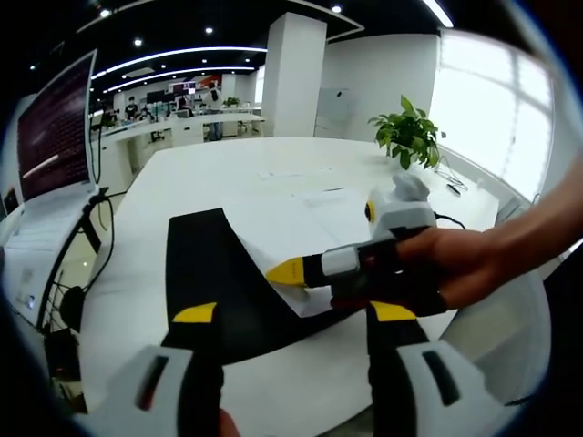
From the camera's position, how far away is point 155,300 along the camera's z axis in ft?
0.666

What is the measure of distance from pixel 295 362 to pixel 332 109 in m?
3.691

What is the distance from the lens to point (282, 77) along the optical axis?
7.349 ft

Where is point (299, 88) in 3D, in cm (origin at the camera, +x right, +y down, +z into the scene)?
(8.1, -198.0, 244.6)

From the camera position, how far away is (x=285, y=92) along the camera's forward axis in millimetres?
2401

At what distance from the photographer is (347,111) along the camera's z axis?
2.832 meters

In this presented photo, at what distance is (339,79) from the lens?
2748 millimetres

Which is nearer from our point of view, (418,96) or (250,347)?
(250,347)

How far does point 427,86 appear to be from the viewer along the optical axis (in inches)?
62.40

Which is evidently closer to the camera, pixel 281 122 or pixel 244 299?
pixel 244 299

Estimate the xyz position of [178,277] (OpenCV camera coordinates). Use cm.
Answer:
(-17.6, 9.0, 24.7)

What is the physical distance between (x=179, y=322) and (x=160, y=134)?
610.7cm

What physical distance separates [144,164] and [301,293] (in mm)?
3745

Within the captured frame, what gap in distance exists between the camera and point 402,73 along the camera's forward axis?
5.893 ft

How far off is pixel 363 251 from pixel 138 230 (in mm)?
423

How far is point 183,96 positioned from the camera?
3437mm

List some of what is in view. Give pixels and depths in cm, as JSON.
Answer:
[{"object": "potted plant", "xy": [406, 136], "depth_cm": 73.5}, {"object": "page", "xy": [301, 228], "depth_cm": 37.0}, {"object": "black cover", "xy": [210, 272], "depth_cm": 26.5}]

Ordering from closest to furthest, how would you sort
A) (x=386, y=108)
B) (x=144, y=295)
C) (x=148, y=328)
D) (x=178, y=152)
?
1. (x=148, y=328)
2. (x=144, y=295)
3. (x=178, y=152)
4. (x=386, y=108)
